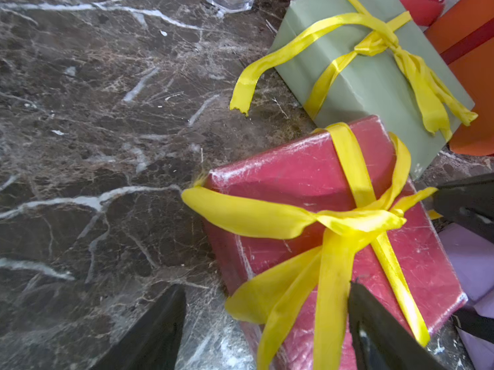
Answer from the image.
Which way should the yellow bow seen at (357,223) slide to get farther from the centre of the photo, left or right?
Right
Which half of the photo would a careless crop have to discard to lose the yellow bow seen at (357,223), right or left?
Right
